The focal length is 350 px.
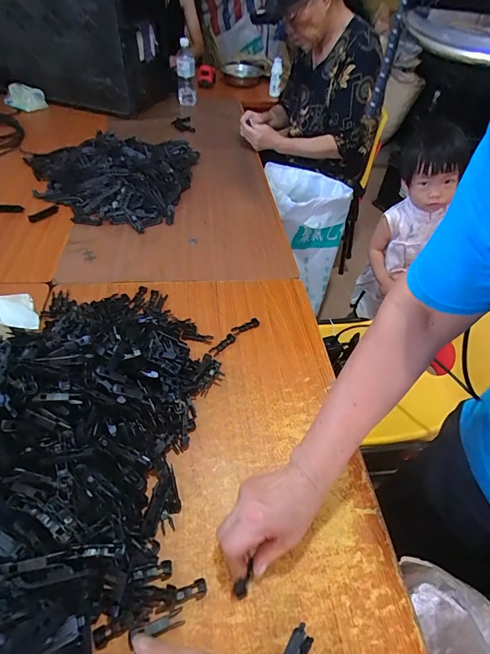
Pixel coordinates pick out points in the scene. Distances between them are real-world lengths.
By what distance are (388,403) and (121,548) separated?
0.327m

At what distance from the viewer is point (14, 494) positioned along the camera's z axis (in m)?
0.371

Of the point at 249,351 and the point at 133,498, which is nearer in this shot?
the point at 133,498

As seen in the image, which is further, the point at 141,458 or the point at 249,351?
the point at 249,351

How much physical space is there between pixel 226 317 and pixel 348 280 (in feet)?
4.071

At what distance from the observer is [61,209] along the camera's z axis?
2.774 feet

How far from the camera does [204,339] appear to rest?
617 millimetres

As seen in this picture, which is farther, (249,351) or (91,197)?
(91,197)

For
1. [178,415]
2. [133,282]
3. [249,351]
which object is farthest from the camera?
[133,282]

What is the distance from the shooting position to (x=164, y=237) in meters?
0.823

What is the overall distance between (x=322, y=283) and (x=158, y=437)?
37.68 inches

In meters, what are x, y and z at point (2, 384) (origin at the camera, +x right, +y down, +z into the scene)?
(-0.283, 0.067, 0.409)

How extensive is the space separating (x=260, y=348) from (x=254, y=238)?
37.1 centimetres

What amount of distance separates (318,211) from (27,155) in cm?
87.3

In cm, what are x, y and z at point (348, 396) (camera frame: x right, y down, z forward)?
(11.3, 7.6, 38.2)

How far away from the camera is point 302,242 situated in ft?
3.907

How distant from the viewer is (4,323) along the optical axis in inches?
19.48

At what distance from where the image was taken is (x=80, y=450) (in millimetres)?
410

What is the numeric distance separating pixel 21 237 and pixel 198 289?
439 mm

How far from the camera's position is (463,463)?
50.5cm

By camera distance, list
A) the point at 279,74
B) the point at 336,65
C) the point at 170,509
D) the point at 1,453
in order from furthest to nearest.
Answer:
the point at 279,74 > the point at 336,65 > the point at 170,509 > the point at 1,453

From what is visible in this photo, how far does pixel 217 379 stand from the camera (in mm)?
564

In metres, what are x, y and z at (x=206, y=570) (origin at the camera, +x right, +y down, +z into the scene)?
(-0.044, 0.277, 0.399)
